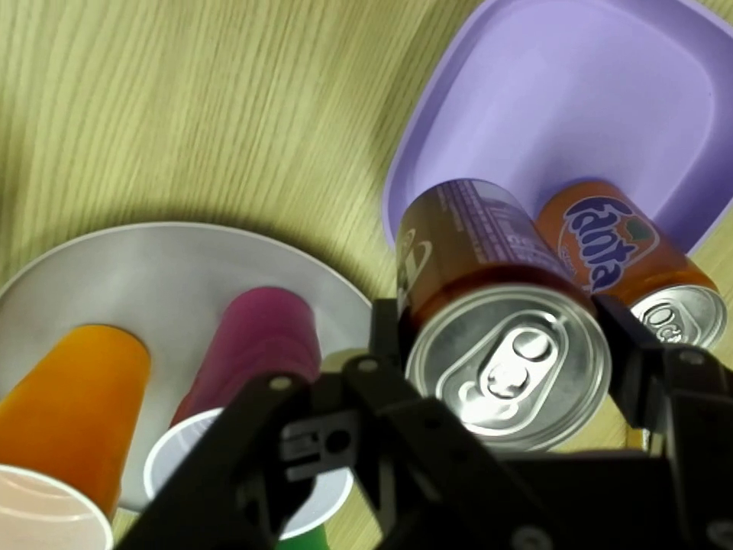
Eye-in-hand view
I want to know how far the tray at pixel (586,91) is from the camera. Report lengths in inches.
About 11.3 inches.
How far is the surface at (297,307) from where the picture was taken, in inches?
About 13.2 inches.
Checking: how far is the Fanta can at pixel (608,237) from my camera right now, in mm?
About 263 millimetres.
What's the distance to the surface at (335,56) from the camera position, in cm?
About 27.5 centimetres.
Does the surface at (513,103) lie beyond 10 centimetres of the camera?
Yes.
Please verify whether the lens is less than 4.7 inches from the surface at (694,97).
No.
